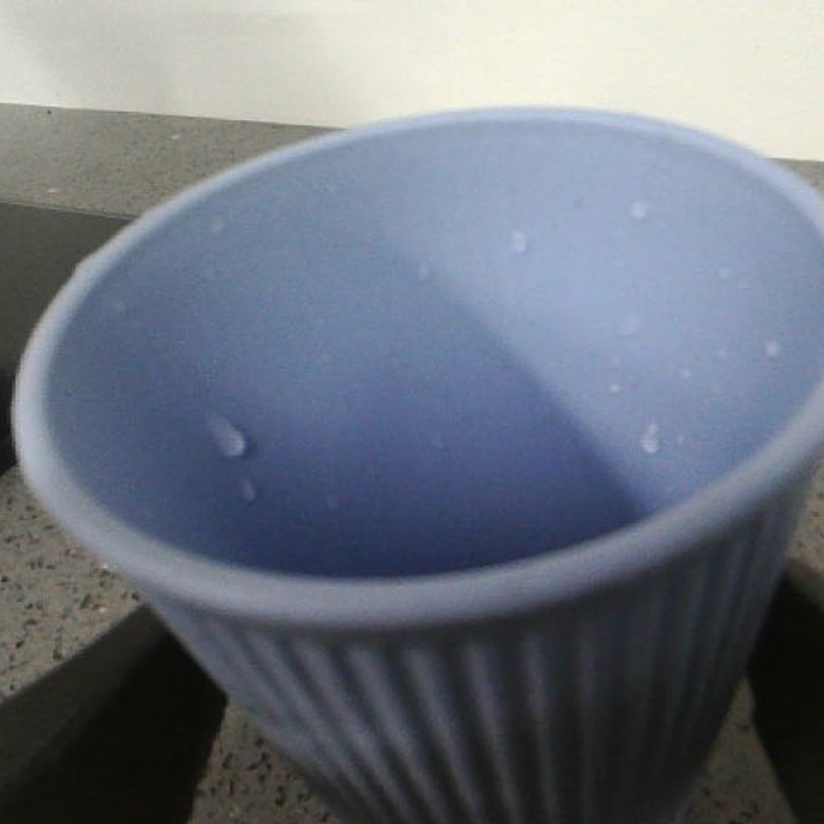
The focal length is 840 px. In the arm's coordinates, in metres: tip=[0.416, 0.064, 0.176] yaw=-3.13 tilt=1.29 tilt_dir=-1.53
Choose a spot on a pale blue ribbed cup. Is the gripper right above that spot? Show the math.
Pale blue ribbed cup: pixel (443, 412)
Spot straight below the gripper: (537, 815)
Error right in the image ≈ -0.007 m
Error up in the image ≈ 0.025 m
Image right, in the arm's axes = (cos(yaw), sin(yaw)) = (cos(-3.13), sin(-3.13)) = (-1.000, -0.012)
Image up, in the arm's axes = (-sin(yaw), cos(yaw)) = (0.012, -1.000)
Move = error right × image right + error up × image up = -0.007 × (-1.000, -0.012) + 0.025 × (0.012, -1.000) = (0.007, -0.025) m
Goal = tip + move = (0.416, 0.064) + (0.007, -0.025) = (0.423, 0.039) m
Distance to move = √(0.007² + (-0.025)²) = 0.026 m
Lined up (within 0.02 m)? 0.026 ≥ 0.02, so no
